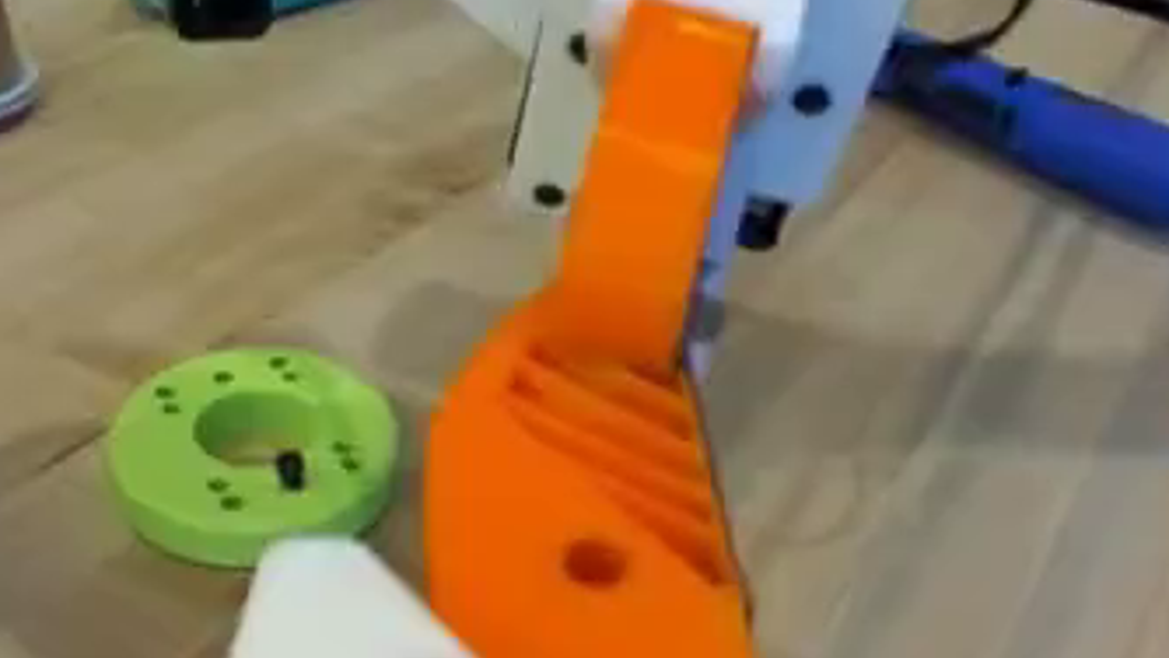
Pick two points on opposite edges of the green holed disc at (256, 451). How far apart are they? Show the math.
True size ≈ 8.7 cm
Edges: (116, 494), (391, 411)
Size in the image = √((391 - 116)² + (494 - 411)²) = 287 px
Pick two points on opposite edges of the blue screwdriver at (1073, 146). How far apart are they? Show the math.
True size ≈ 4.2 cm
Edges: (1059, 184), (1093, 99)
Size in the image = √((1093 - 1059)² + (184 - 99)²) = 92 px
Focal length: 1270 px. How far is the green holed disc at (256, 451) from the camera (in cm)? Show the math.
Depth = focal length · true size / size in the image = 1270 · 8.7 / 287 = 38.5 cm
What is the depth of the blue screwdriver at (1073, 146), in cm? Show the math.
Depth = focal length · true size / size in the image = 1270 · 4.2 / 92 = 58.0 cm
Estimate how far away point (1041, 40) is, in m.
0.81
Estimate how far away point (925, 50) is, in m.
0.68
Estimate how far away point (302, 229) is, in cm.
53.1
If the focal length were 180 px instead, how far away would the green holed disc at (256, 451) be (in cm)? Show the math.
Depth = focal length · true size / size in the image = 180 · 8.7 / 287 = 5.5 cm
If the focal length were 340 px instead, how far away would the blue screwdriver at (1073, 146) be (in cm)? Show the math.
Depth = focal length · true size / size in the image = 340 · 4.2 / 92 = 15.5 cm
